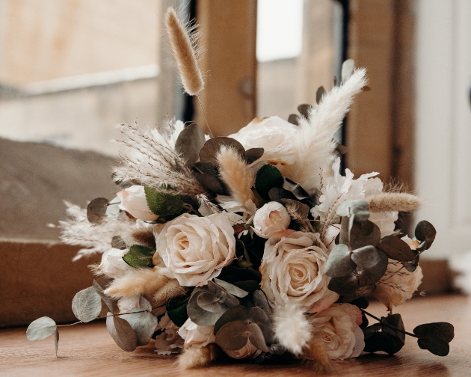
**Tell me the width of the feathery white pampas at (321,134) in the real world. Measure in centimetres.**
3.6cm

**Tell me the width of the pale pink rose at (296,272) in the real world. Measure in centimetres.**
6.8cm

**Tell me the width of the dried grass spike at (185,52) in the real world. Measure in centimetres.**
2.2cm

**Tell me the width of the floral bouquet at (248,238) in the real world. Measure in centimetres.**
30.4cm

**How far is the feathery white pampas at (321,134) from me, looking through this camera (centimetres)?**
66.3cm

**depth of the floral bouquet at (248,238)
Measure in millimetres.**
684mm

